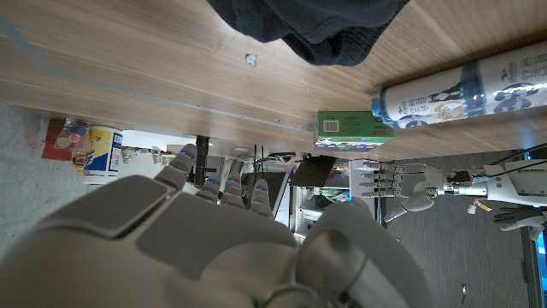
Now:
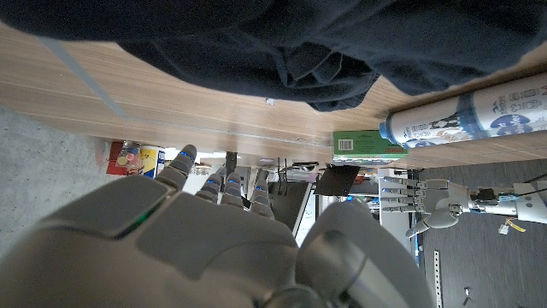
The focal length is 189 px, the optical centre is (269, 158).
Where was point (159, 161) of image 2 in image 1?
[114, 145]
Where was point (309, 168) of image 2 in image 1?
[286, 159]
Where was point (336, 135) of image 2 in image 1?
[321, 116]
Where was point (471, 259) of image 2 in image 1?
[425, 245]
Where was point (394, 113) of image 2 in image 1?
[388, 87]
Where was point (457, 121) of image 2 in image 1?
[460, 92]
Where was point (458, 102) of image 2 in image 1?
[462, 71]
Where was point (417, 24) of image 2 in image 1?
out of view
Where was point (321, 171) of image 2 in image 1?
[297, 163]
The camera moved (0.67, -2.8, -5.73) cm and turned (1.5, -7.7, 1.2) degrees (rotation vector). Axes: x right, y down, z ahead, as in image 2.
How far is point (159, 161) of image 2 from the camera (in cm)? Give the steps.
In image 1: (114, 145)
Lens distortion: small
Corrected for the turn = (114, 145) rotated by (-1.5, 7.7, -1.2) degrees = (152, 154)
Shift in x = 152 - 159 = -7 px, too small to triangulate
Depth by eye ≈ 90.7 cm
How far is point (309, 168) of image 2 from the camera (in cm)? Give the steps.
In image 1: (286, 159)
Lens distortion: small
Corrected for the turn = (286, 159) rotated by (-1.5, 7.7, -1.2) degrees = (312, 163)
Shift in y = 163 - 168 = -5 px, too small to triangulate
Depth by eye ≈ 128.7 cm
